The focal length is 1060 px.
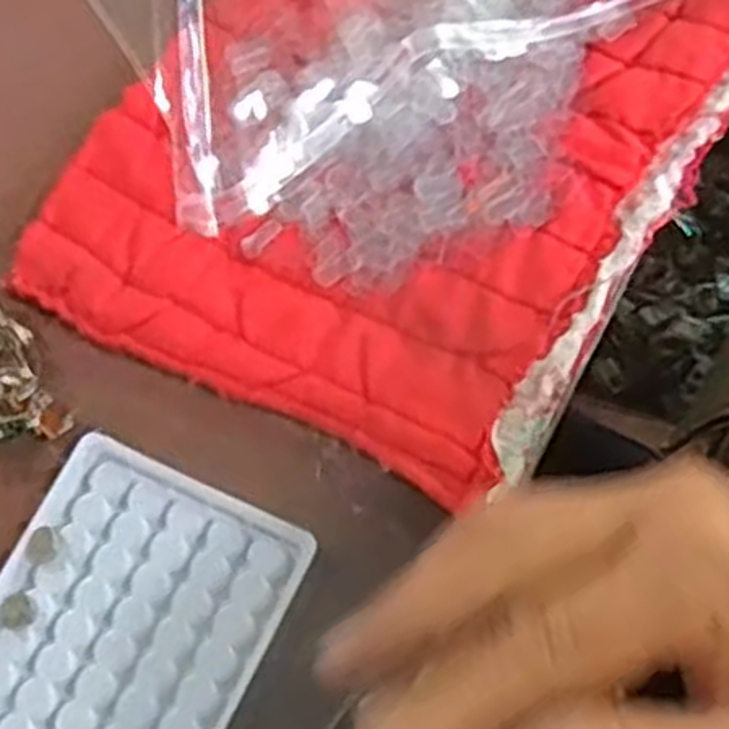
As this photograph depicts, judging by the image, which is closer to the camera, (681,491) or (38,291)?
(681,491)

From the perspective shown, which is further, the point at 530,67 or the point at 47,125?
the point at 47,125

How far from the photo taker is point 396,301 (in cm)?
38.5

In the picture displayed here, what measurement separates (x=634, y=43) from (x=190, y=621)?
269 millimetres

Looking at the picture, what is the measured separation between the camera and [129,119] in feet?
1.394

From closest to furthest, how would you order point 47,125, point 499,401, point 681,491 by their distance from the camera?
point 681,491 → point 499,401 → point 47,125

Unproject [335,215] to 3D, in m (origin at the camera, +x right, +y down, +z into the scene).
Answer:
(-0.011, -0.057, 0.397)

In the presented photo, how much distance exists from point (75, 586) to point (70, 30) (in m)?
0.240

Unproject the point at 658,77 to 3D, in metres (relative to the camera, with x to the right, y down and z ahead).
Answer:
(0.114, -0.112, 0.397)

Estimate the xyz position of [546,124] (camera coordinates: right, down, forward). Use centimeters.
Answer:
(7.0, -9.2, 39.6)

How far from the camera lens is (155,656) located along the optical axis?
35.7 cm

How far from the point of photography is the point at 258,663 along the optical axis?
0.351 m

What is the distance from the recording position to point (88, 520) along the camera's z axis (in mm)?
376

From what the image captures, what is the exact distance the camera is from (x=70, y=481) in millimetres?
381

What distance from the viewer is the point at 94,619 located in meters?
0.366

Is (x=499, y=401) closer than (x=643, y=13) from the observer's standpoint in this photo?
Yes

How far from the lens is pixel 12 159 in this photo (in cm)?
44.4

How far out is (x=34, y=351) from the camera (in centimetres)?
39.8

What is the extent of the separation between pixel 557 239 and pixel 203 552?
0.165 m

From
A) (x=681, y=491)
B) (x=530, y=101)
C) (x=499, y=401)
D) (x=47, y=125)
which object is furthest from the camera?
(x=47, y=125)

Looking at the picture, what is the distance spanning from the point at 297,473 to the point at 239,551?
3.2 centimetres

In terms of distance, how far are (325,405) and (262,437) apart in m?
0.025

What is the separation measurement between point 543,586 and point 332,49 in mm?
253
